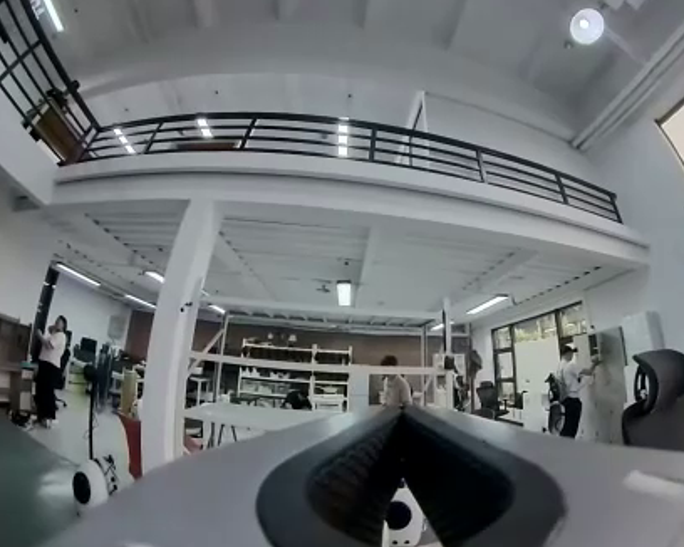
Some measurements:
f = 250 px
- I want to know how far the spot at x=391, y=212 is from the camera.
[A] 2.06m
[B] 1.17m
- [A] 2.06m
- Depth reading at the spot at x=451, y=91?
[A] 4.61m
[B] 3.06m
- [B] 3.06m
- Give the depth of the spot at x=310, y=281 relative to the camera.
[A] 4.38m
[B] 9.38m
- [A] 4.38m
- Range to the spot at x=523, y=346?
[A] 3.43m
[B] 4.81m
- [B] 4.81m
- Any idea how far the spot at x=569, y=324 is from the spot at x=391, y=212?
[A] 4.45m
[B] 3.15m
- [A] 4.45m
